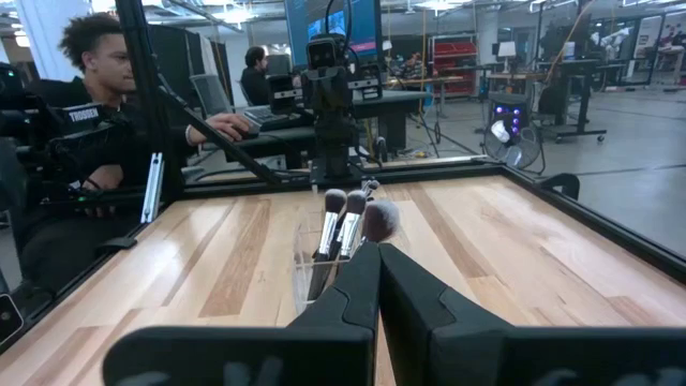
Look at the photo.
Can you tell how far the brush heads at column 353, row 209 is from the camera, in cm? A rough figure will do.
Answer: 35 centimetres.
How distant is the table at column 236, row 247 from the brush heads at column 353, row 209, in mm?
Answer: 251 millimetres.
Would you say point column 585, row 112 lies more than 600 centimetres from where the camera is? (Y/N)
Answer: N.
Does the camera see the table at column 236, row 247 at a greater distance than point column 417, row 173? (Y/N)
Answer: N.
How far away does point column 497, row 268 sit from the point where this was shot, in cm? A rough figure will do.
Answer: 43 centimetres.
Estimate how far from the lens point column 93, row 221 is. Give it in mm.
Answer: 766 millimetres.
